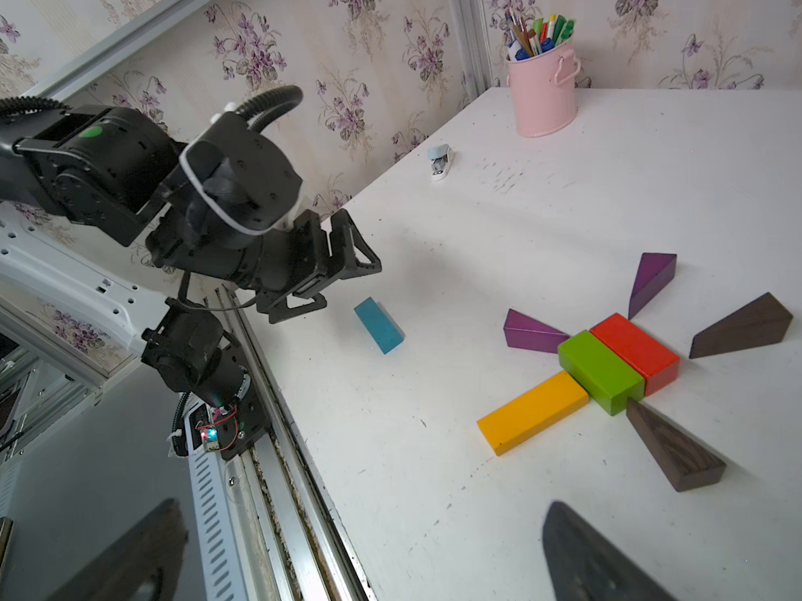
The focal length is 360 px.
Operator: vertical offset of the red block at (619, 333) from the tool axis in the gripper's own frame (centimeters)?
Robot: down by 6.6
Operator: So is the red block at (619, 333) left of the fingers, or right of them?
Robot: right
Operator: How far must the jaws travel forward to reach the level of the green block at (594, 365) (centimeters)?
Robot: 19.6
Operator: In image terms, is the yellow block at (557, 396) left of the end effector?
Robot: Nope.
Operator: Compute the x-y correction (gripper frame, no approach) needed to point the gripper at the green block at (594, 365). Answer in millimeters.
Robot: right by 200, down by 84
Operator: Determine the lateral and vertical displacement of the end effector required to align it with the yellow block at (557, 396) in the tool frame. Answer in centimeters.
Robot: right by 17.5, down by 11.4
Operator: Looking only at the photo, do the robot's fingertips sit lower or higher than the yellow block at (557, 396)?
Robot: Lower.
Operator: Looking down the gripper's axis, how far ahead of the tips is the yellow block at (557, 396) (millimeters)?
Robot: 194
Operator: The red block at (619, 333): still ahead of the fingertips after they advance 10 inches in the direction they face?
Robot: Nope.
